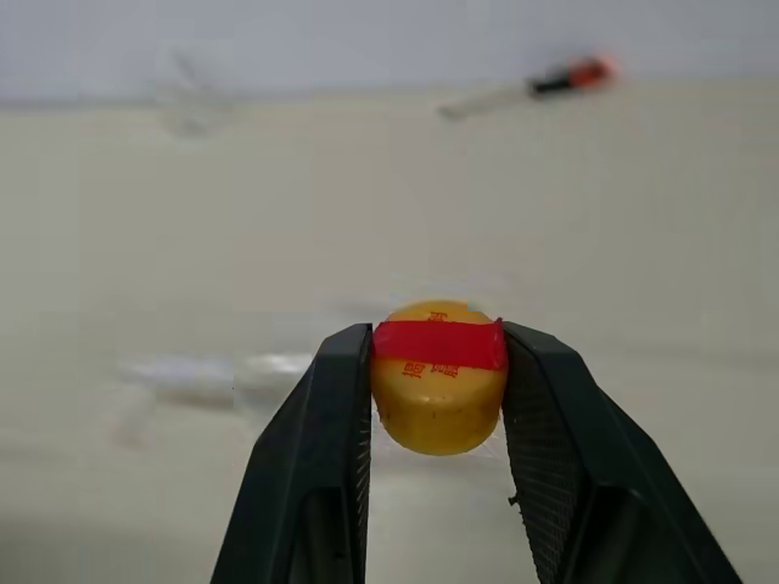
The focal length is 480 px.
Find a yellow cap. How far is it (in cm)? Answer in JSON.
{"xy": [438, 391], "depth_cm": 8.2}
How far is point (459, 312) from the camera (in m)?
0.10
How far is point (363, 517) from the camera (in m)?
0.07
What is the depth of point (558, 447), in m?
0.07
